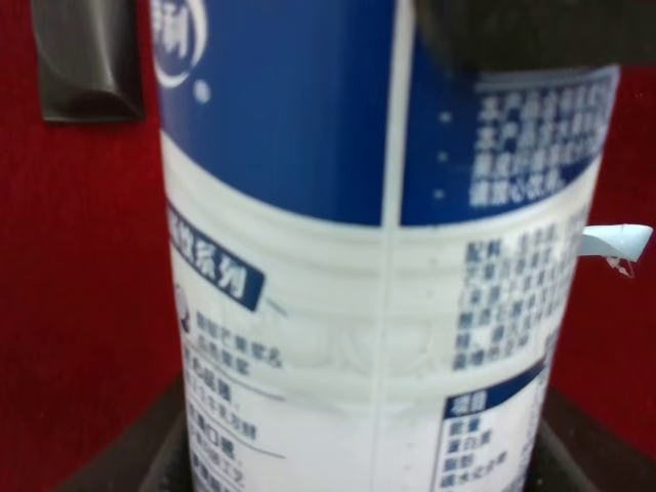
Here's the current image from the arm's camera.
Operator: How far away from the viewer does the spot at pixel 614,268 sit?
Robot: 0.34 m
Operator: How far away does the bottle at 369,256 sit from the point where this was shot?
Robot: 0.06 m
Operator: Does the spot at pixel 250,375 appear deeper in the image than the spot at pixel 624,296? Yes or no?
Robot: no
